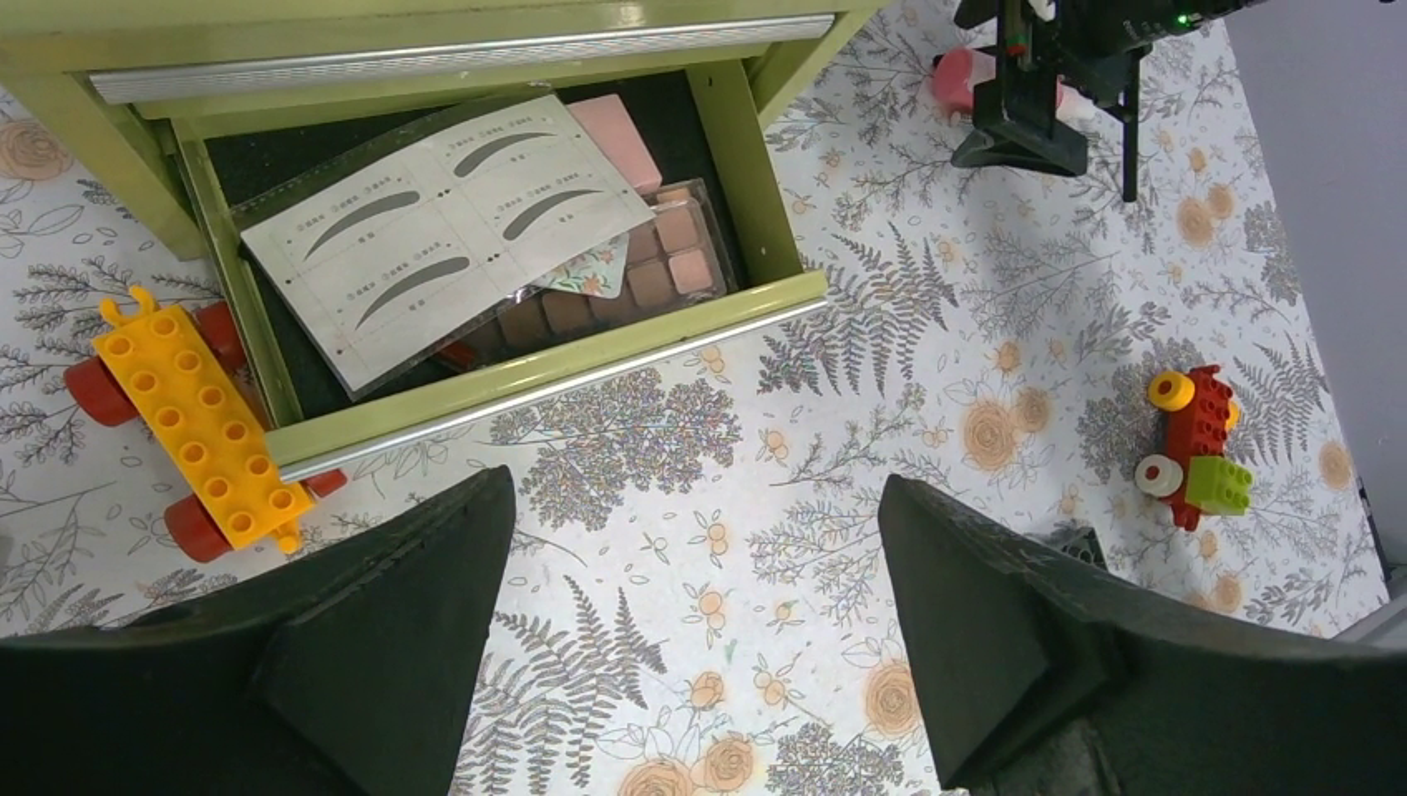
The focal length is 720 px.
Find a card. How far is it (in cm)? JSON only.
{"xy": [440, 208], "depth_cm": 29.8}
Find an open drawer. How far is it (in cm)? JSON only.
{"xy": [550, 373], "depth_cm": 28.7}
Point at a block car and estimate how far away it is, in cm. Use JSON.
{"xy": [191, 423], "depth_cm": 27.3}
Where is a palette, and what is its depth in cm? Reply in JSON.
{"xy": [667, 257], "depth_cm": 34.4}
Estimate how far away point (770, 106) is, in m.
0.340
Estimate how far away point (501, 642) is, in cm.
33.2
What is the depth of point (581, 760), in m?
0.339
